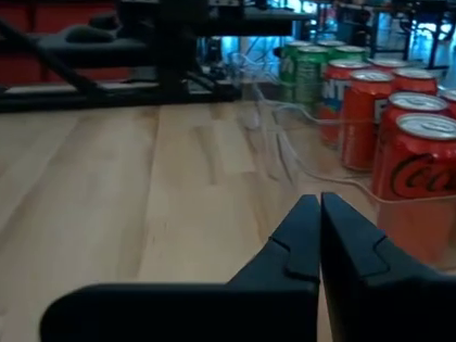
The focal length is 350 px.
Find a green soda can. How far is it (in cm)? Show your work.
Pixel: (312, 54)
Opposite edges: (305, 108), (314, 45)
Size in pixels = sqrt((314 - 305)^2 + (108 - 45)^2) = 64 px
Physical size: about 10.7 cm
Depth = focal length * physical size / size in pixels = 350 * 10.7 / 64 = 58.5 cm
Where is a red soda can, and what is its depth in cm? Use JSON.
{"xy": [428, 150], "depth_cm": 27.2}
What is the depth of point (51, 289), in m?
0.282
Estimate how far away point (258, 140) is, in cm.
56.5
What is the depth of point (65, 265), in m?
0.306
